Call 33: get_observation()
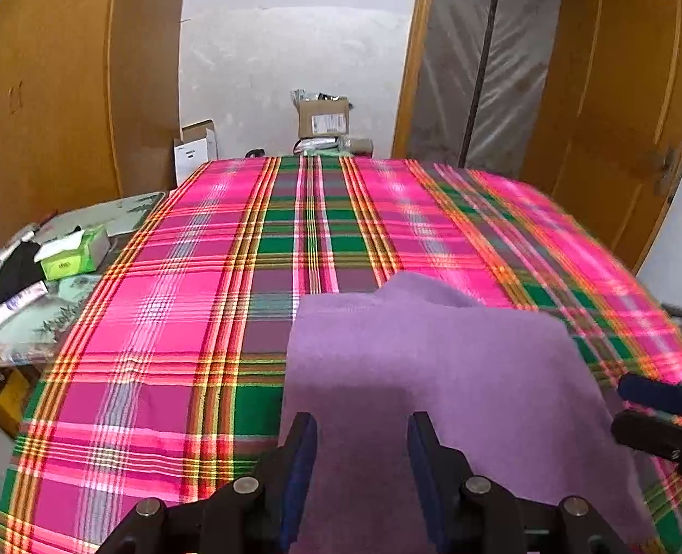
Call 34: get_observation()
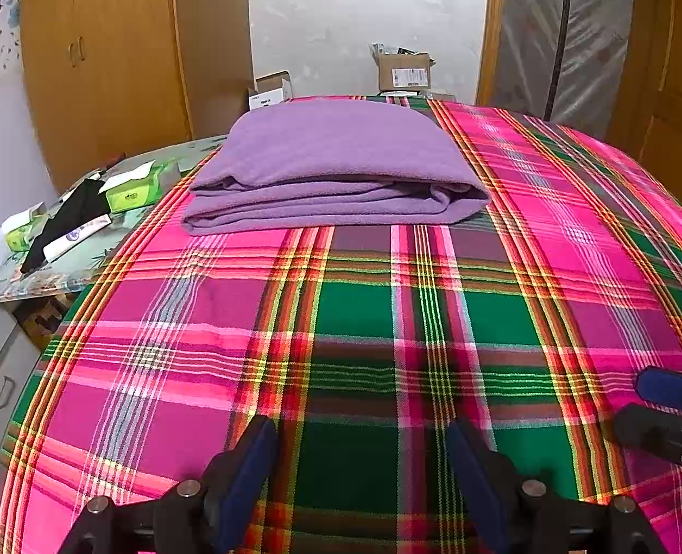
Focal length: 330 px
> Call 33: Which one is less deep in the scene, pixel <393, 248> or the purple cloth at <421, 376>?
The purple cloth at <421, 376>.
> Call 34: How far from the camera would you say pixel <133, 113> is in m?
About 0.848 metres.
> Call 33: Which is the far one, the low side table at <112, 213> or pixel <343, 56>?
Pixel <343, 56>.
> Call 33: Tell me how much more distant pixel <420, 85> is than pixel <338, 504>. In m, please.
About 1.339 metres.
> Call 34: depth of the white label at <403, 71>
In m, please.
About 1.084 metres.
